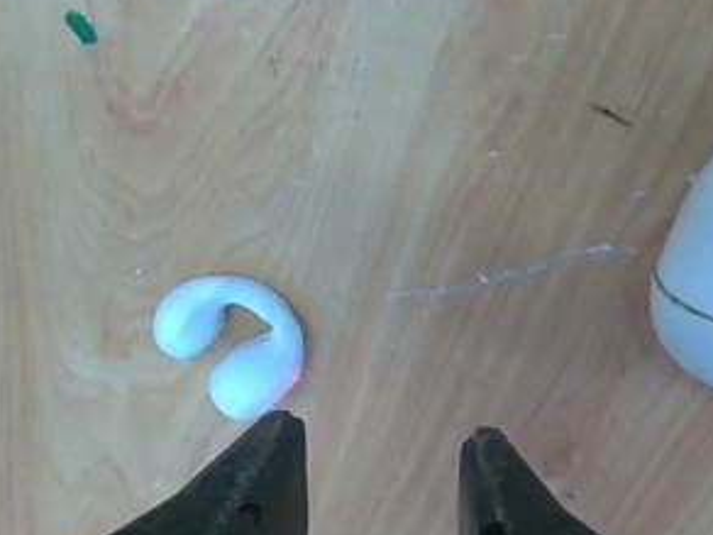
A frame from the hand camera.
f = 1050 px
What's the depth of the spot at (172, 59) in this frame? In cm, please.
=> ~17.8 cm
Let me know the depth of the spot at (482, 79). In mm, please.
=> ~168 mm
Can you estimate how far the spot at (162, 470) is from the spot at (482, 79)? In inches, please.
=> ~4.3 in
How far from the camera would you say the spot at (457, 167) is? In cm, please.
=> ~17.6 cm
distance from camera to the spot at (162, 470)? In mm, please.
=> ~224 mm
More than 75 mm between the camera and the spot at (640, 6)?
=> yes
